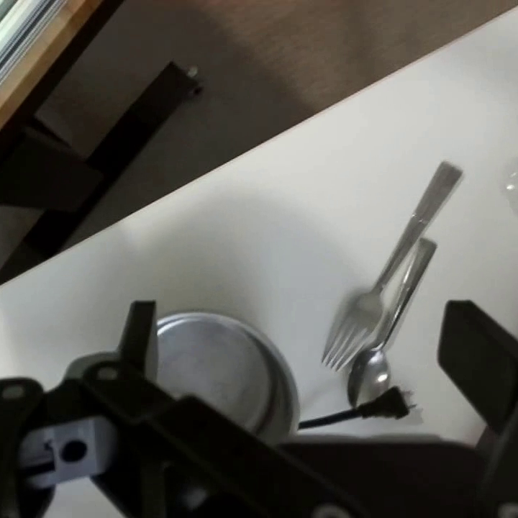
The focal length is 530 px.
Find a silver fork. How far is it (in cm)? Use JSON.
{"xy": [357, 326], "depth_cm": 46.2}
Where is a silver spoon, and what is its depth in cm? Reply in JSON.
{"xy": [369, 373], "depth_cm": 46.9}
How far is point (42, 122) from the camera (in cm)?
121.6
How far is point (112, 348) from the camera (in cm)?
48.0
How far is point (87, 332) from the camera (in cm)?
48.0
